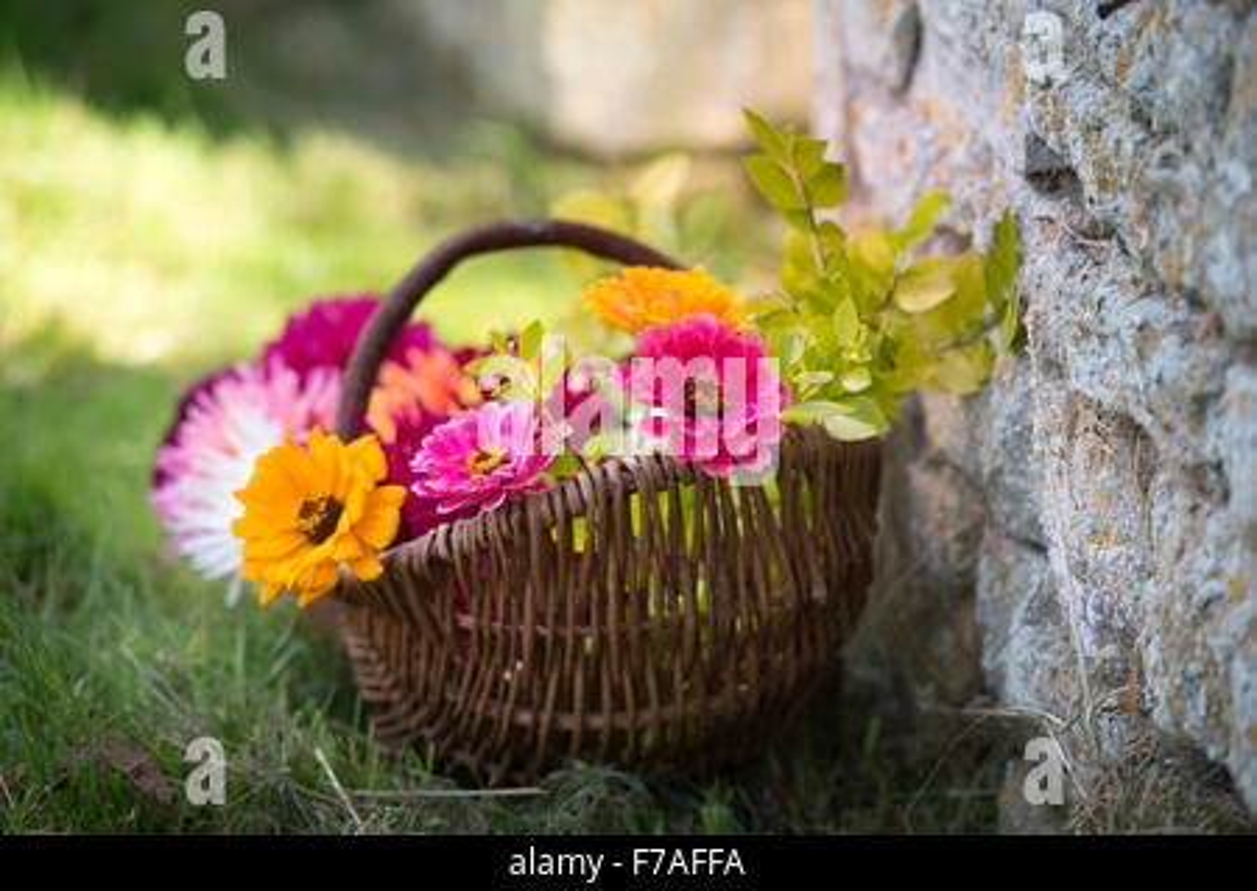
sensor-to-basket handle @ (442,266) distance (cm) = 96.7
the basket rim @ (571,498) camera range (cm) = 86.4
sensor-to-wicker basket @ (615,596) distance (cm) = 88.4
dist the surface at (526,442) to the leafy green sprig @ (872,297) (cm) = 22.2
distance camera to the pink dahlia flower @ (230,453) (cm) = 107.8
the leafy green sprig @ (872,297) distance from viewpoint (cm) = 96.2
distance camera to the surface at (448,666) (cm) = 94.1
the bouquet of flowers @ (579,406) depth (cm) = 91.8
